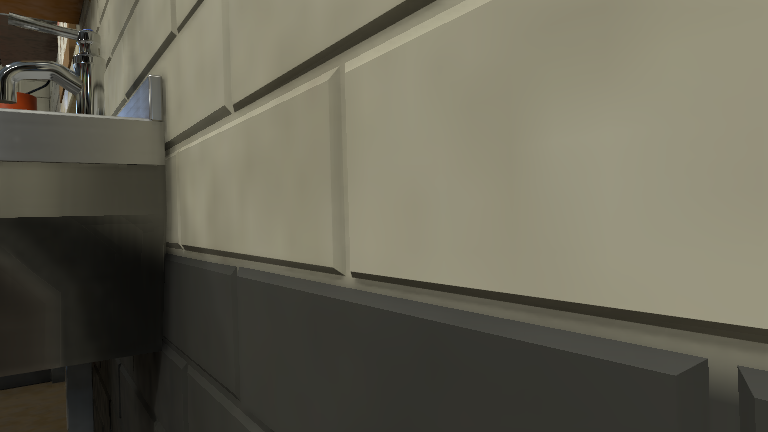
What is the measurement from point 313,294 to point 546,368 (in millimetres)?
147

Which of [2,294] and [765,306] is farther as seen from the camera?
[2,294]

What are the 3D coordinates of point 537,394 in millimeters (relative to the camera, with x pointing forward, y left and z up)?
(151, -44, -52)

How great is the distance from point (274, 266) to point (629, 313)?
0.23m

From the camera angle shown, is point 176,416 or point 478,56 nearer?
point 478,56

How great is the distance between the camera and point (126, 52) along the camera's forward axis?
0.75 metres

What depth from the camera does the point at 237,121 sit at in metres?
0.36

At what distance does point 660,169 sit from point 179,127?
464mm

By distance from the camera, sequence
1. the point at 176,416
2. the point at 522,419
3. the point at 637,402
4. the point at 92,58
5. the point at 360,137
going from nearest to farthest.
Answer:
the point at 637,402, the point at 522,419, the point at 360,137, the point at 176,416, the point at 92,58

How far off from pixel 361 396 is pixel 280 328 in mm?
91

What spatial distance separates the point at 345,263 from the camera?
0.813ft

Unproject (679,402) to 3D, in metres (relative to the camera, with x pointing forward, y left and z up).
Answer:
(0.118, -0.067, -0.042)

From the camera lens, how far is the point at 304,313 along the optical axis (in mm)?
279

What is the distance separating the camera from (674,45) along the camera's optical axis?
4.56 inches

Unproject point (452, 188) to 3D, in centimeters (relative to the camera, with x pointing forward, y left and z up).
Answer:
(17.8, -2.3, 0.9)

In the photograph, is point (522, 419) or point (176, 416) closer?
point (522, 419)

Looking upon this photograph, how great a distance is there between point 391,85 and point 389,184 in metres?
0.04

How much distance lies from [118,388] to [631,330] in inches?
38.76

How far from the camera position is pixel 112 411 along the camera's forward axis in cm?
100.9

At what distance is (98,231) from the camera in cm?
52.0

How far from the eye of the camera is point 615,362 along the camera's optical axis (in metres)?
0.13

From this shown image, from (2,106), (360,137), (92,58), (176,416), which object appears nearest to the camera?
(360,137)

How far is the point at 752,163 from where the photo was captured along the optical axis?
0.340 feet
